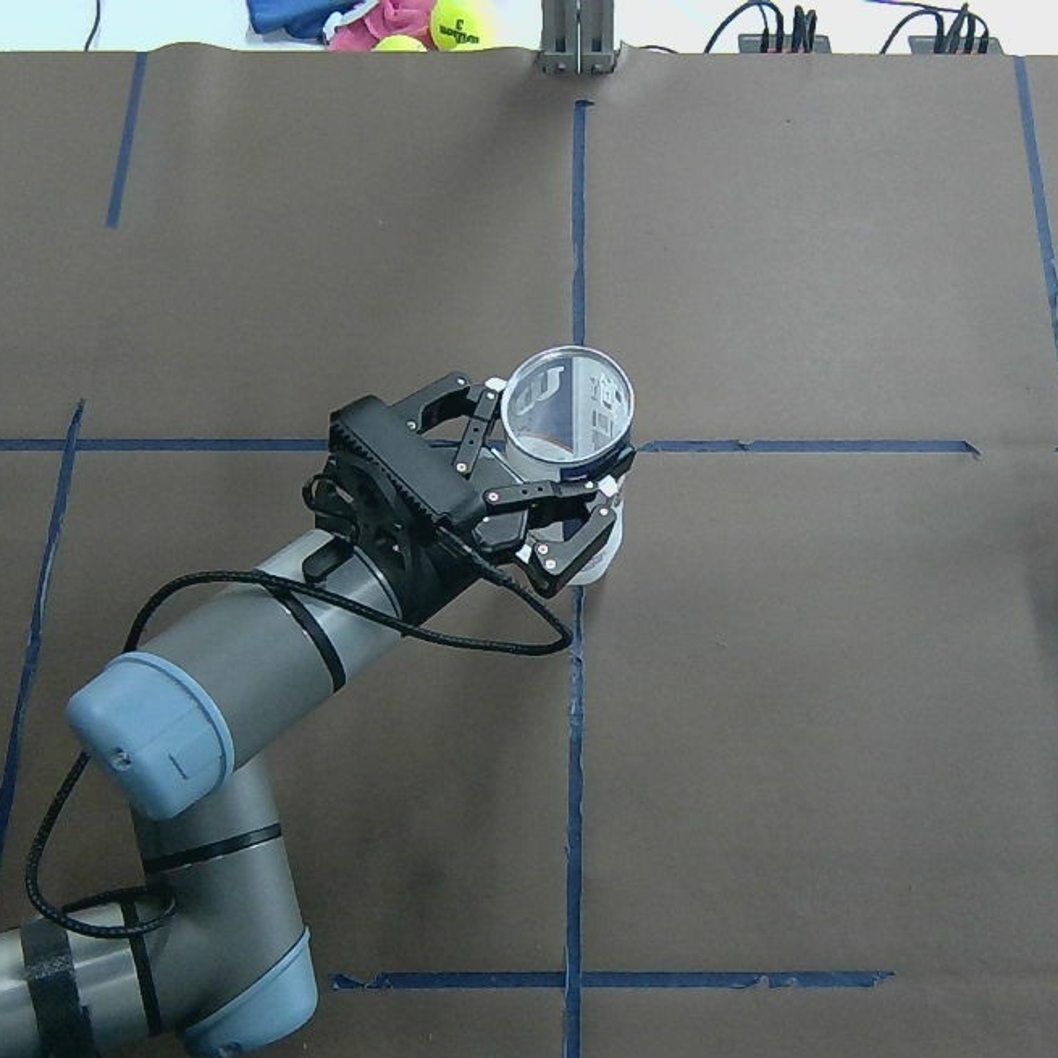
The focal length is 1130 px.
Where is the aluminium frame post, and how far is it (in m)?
(577, 36), 0.991 m
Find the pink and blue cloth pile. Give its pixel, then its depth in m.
(335, 25), 1.159 m
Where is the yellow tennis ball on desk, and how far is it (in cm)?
(453, 25), 112.4 cm
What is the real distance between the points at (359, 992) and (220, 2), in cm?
102.1
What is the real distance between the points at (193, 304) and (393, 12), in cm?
43.6
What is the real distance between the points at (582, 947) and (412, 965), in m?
0.114
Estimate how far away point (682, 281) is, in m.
0.951
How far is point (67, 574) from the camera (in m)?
0.855
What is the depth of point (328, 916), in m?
0.768
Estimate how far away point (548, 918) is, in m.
0.767
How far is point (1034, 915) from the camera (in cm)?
77.3
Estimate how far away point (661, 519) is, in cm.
87.9
